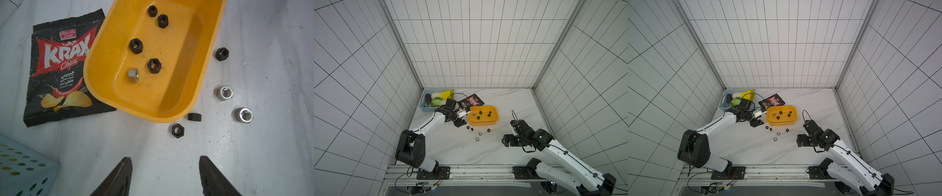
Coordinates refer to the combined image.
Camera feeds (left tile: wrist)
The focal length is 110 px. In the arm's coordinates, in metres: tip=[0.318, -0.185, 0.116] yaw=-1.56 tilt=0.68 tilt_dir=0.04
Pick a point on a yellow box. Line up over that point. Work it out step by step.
Yellow box: at (185, 67)
Going straight down, the gripper lands at: (162, 141)
Offset right in the image: about 0.045 m
Offset up in the image: about 0.126 m
Image right, in the arm's axes = (cos(yaw), sin(yaw)) = (cos(-1.56), sin(-1.56)) = (0.011, -1.000)
Image up, in the arm's axes = (-sin(yaw), cos(yaw)) = (1.000, 0.011)
Move = offset right * image right + offset up * image up = 0.045 * (0.011, -1.000) + 0.126 * (1.000, 0.011) = (0.126, -0.044) m
New position = tip + move = (0.318, -0.185) + (0.126, -0.044) = (0.444, -0.229) m
Length of the move = sqrt(0.126^2 + (-0.044)^2) = 0.133 m
Lined up before the move (within 0.02 m)? 0.133 >= 0.02, so no
